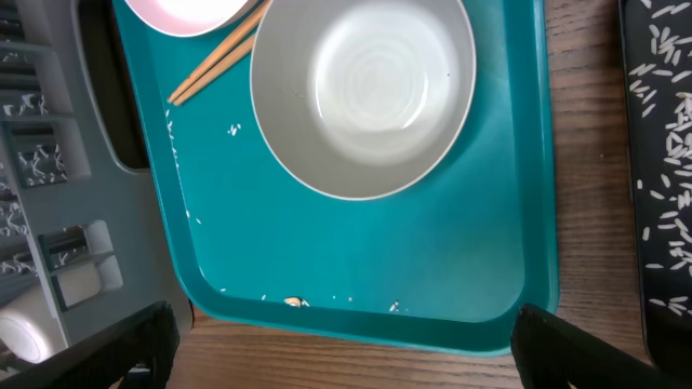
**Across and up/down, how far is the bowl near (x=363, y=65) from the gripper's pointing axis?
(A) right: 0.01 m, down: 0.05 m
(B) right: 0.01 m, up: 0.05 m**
(B) right: 0.01 m, up: 0.05 m

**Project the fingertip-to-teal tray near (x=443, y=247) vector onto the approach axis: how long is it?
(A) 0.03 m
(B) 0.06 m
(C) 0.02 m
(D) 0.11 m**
(D) 0.11 m

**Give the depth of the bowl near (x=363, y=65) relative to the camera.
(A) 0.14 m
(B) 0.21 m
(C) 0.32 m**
(B) 0.21 m

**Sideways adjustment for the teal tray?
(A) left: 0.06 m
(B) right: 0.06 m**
(B) right: 0.06 m

